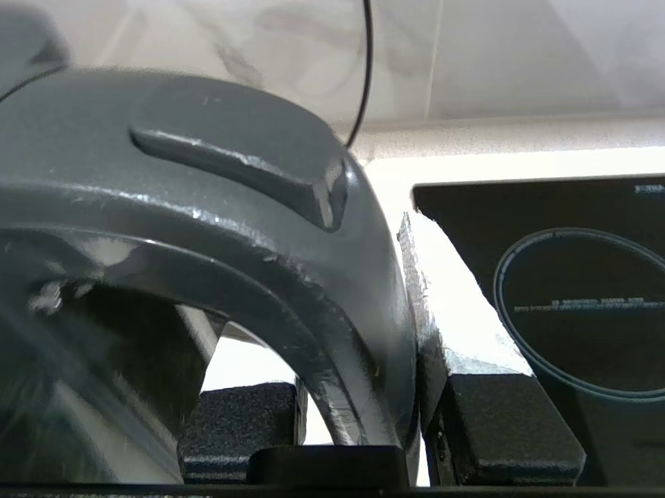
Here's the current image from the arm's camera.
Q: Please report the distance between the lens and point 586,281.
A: ~47.5 cm
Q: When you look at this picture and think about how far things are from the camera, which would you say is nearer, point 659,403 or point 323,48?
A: Point 659,403
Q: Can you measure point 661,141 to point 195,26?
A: ~58.6 cm
